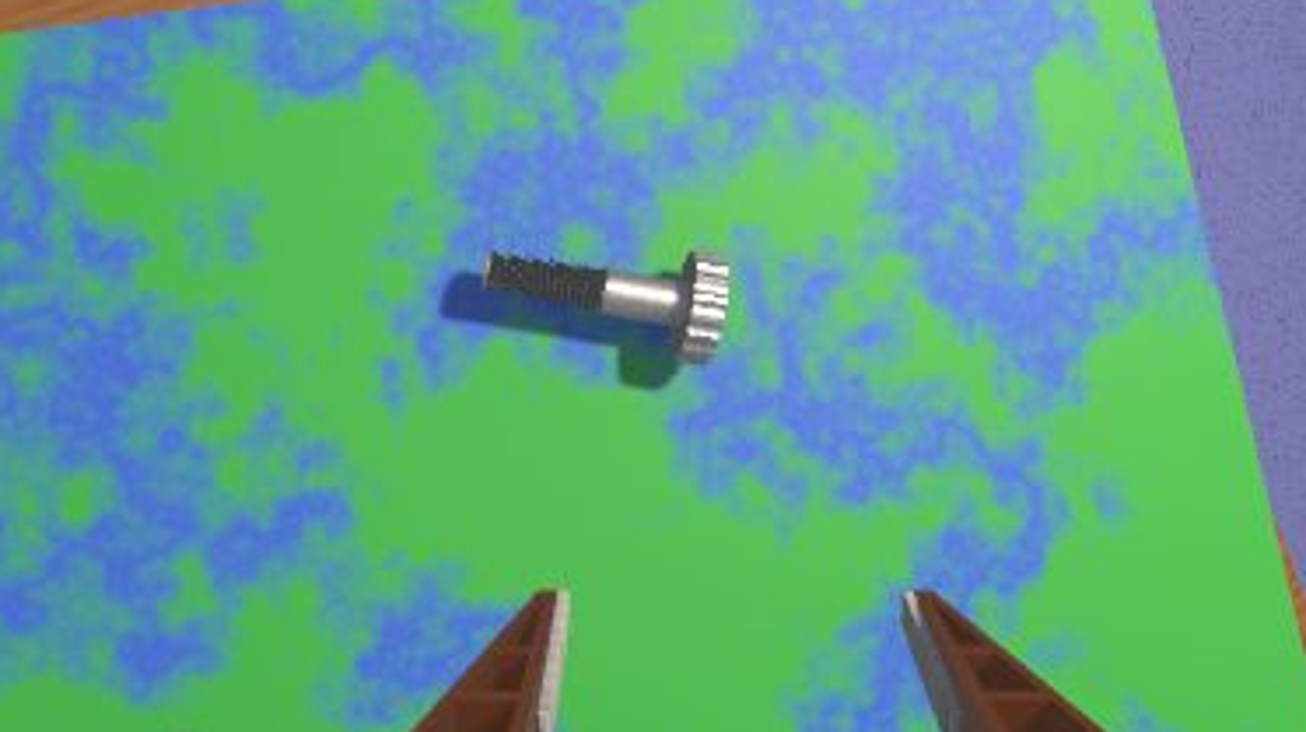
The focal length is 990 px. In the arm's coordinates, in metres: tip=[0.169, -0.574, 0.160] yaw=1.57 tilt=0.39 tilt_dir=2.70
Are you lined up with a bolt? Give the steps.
Bolt: pixel (631, 295)
Where the gripper would land: (615, 473)
Offset right in the picture: about 0.001 m
Offset up in the picture: about 0.046 m
Picture right, in the arm's axes = (cos(yaw), sin(yaw)) = (cos(1.57), sin(1.57)) = (0.001, 1.000)
Picture up, in the arm's axes = (-sin(yaw), cos(yaw)) = (-1.000, 0.001)
Move = offset right * picture right + offset up * picture up = 0.001 * (0.001, 1.000) + 0.046 * (-1.000, 0.001) = (-0.046, 0.001) m
New position = tip + move = (0.169, -0.574) + (-0.046, 0.001) = (0.123, -0.573) m
Distance to move = sqrt((-0.046)^2 + 0.001^2) = 0.046 m
Lined up (within 0.02 m)? 0.046 >= 0.02, so no
